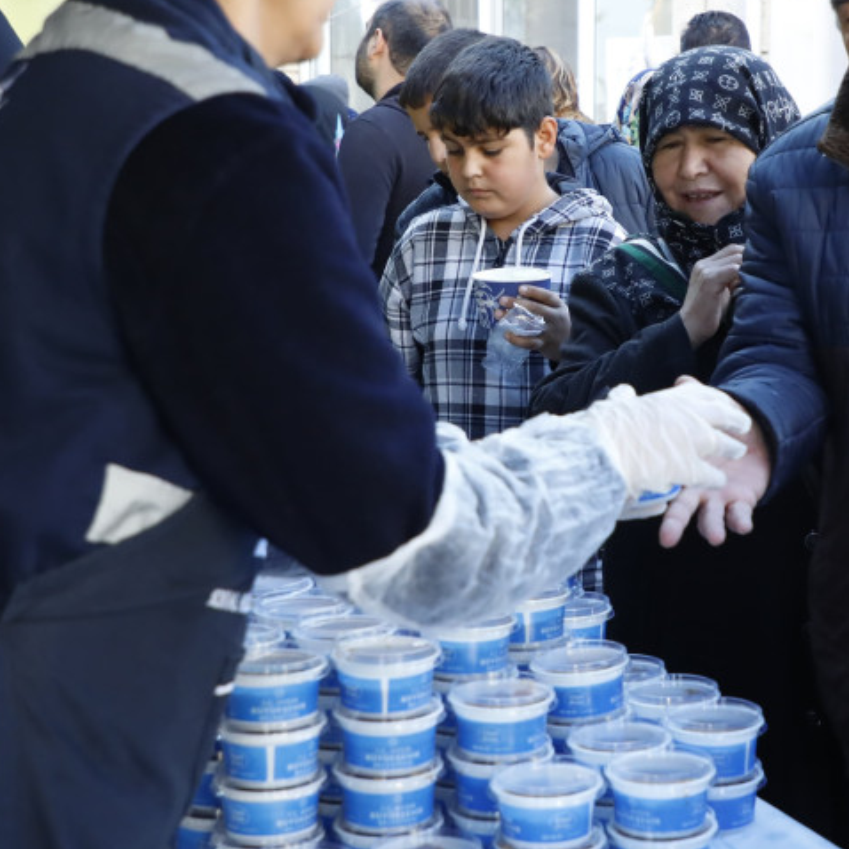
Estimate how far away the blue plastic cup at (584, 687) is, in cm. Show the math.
Edges: (529, 664), (627, 664)
True span ≈ 13.8 cm
Apparent span = 627 - 529 = 98 px
Focal length ≈ 1540 px
Depth = focal length * true span / apparent span = 1540 * 13.8 / 98 = 216.9 cm
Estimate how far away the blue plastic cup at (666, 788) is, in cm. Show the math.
Edges: (605, 775), (715, 775)
True span ≈ 13.3 cm
Apparent span = 715 - 605 = 110 px
Depth = focal length * true span / apparent span = 1540 * 13.3 / 110 = 186.2 cm
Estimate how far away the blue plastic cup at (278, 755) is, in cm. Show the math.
Edges: (218, 737), (323, 727)
True span ≈ 12.8 cm
Apparent span = sqrt((323 - 218)^2 + (737 - 727)^2) = 105 px
Depth = focal length * true span / apparent span = 1540 * 12.8 / 105 = 187.7 cm
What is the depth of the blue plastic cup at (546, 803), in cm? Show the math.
Edges: (490, 787), (603, 787)
True span ≈ 13.5 cm
Apparent span = 603 - 490 = 113 px
Depth = focal length * true span / apparent span = 1540 * 13.5 / 113 = 184.0 cm
